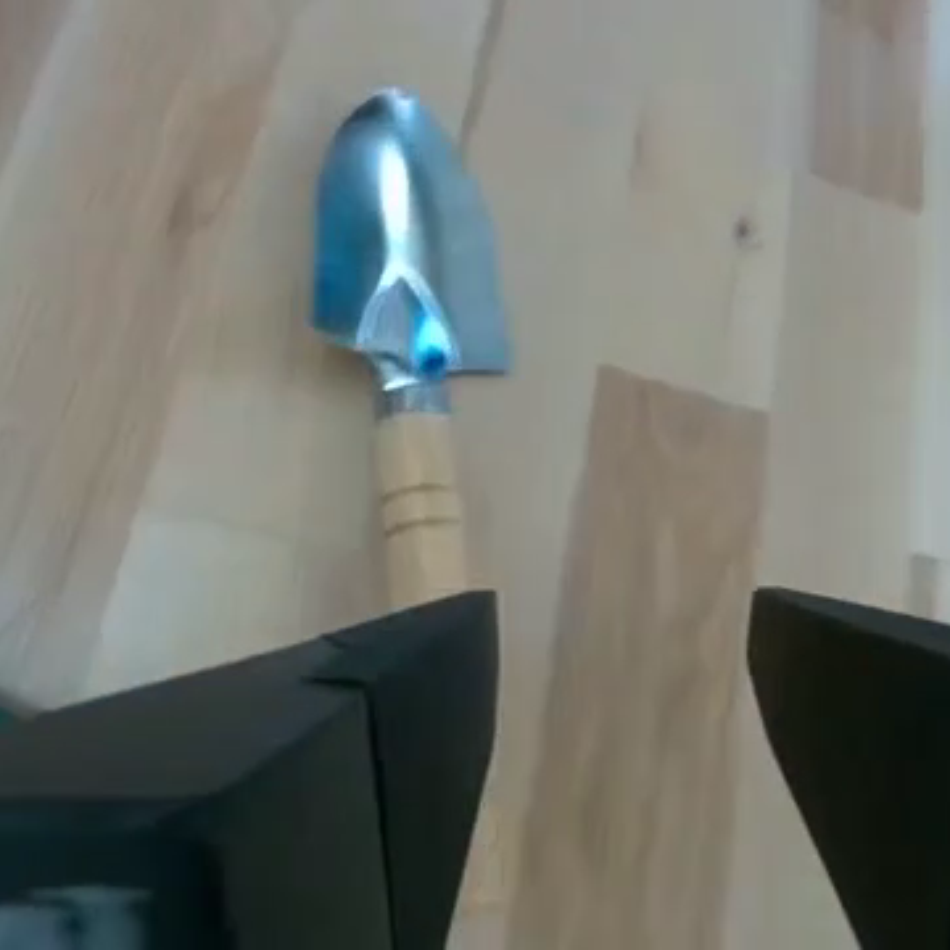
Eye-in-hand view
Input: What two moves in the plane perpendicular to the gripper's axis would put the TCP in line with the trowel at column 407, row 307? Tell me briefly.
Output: Move 4.1 centimeters left and 2.9 centimeters up.
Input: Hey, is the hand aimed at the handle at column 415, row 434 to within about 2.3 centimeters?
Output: No.
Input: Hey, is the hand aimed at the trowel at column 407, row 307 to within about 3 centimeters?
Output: No.
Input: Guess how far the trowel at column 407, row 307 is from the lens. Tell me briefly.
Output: Roughly 18.0 centimeters.
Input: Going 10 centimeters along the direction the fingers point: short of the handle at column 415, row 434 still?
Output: No.
